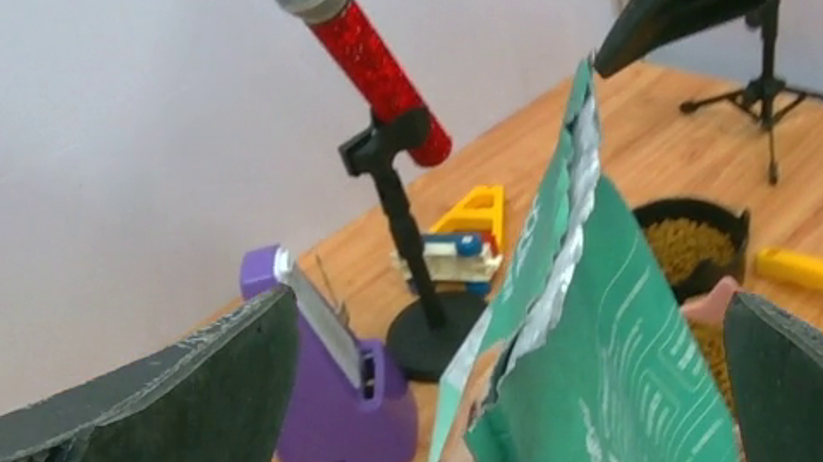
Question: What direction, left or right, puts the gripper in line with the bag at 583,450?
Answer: right

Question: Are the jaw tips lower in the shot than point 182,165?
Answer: yes

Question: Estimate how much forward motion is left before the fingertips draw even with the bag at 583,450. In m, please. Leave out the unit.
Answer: 0.006

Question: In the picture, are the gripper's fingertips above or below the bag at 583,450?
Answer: above

